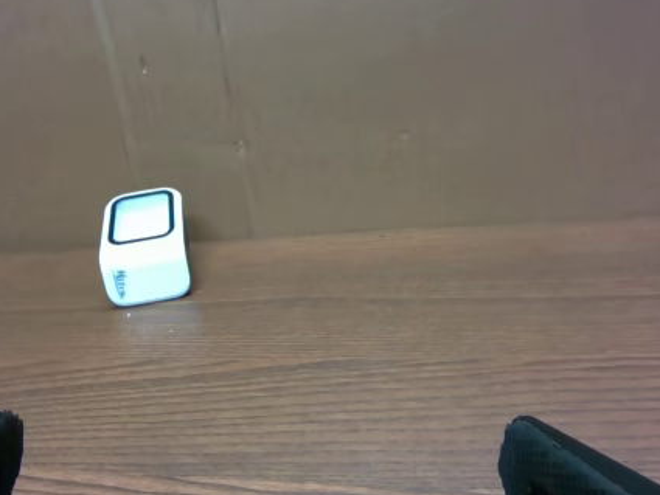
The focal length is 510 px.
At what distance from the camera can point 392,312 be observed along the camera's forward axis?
0.47 meters

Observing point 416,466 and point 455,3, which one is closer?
point 416,466

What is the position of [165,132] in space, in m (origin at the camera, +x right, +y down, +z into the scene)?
(-0.201, -0.140, 0.595)

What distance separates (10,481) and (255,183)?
0.55 m

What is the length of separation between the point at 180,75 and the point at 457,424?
1.516 feet

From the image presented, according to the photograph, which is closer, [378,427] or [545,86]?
[378,427]

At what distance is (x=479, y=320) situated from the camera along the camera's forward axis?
0.44 metres

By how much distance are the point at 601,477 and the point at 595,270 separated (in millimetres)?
479

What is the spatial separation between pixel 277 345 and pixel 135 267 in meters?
0.17

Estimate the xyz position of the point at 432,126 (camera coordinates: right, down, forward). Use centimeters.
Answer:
(11.1, -13.4, 57.9)

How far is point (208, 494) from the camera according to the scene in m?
0.30

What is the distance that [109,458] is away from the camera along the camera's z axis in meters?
0.32

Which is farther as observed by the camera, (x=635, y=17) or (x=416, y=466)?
(x=635, y=17)

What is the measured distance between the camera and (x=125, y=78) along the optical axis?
1.867ft

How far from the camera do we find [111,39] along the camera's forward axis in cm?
55.0

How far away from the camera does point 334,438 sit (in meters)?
0.33

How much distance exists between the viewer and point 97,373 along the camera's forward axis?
1.342 ft

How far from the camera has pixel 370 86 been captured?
0.56 metres

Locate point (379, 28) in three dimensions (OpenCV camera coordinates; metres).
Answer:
(0.050, -0.227, 0.535)

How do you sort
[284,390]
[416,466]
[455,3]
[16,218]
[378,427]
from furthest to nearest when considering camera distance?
[16,218] > [455,3] > [284,390] > [378,427] > [416,466]

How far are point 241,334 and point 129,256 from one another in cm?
14.1

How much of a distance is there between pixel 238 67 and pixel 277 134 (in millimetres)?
86

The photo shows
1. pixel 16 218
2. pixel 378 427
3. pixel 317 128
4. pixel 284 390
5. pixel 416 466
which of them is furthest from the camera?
pixel 16 218
